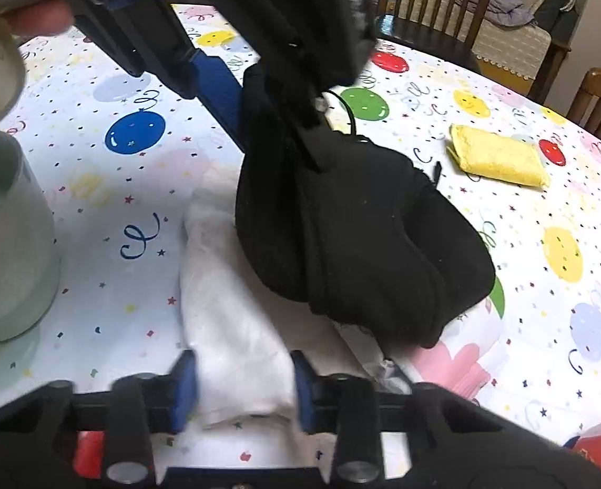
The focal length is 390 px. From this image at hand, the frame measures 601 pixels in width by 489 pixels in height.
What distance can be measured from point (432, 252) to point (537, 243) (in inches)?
5.52

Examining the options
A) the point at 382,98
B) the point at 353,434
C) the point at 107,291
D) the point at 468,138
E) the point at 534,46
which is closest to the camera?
the point at 353,434

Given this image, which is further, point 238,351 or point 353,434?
point 238,351

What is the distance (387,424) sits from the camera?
88mm

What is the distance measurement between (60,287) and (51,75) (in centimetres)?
25.2

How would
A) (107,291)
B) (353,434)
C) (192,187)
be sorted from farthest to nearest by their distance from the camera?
(192,187)
(107,291)
(353,434)

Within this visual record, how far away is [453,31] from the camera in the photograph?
134.3 cm

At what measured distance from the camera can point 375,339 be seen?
152 mm

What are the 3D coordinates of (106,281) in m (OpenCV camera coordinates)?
(-0.096, 0.018, 0.179)

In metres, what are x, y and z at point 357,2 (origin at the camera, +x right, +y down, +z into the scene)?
(0.016, -0.060, 0.084)

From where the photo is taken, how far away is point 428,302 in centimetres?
13.8

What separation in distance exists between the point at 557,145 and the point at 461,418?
378mm

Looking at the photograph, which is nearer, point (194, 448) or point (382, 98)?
point (194, 448)

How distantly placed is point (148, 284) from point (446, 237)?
142 millimetres

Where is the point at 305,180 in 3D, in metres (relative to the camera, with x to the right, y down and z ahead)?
(0.002, -0.024, 0.149)

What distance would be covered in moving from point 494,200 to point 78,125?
310 mm

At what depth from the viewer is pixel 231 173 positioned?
222 mm

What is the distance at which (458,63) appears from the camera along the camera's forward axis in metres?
1.17

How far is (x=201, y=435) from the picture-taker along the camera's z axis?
14.3 centimetres

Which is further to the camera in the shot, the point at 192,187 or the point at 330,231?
the point at 192,187

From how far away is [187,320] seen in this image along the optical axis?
148 mm

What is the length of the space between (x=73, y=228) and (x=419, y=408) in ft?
0.65

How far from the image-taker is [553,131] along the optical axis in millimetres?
352
